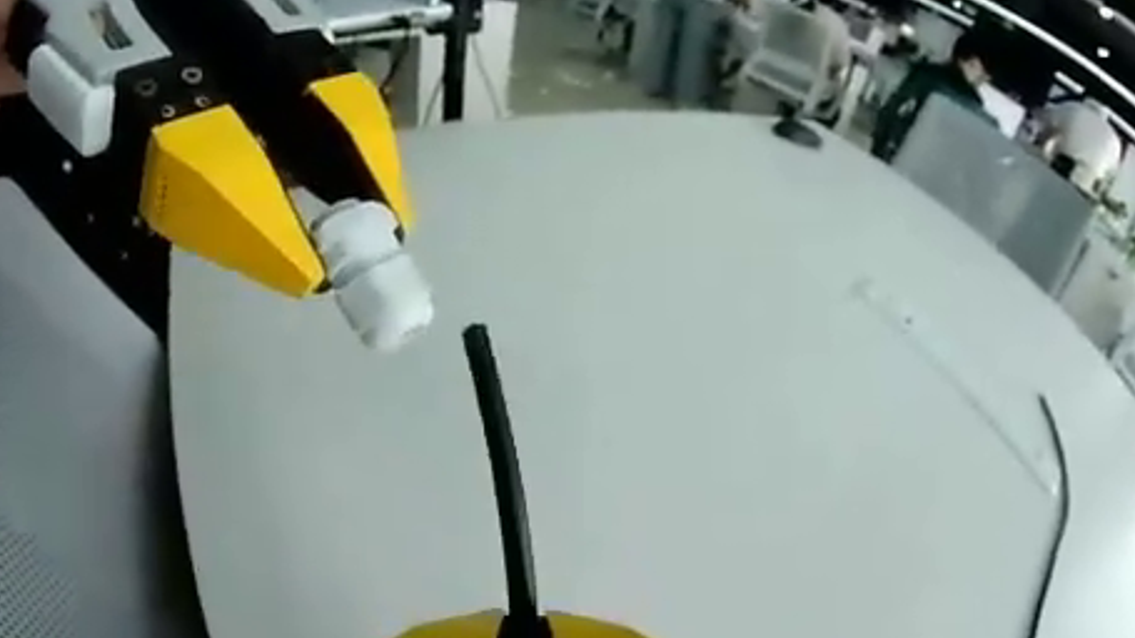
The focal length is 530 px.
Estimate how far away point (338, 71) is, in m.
0.12
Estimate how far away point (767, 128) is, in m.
0.82
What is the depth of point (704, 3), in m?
2.65
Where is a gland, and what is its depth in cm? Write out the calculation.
Position in the image: (377, 280)
Edges: (333, 293), (409, 256)
Size in the image = √((409 − 333)² + (293 − 256)²) = 85 px
Real size ≈ 1.8 cm
Depth = focal length × real size / size in the image = 530 × 1.8 / 85 = 11.2 cm
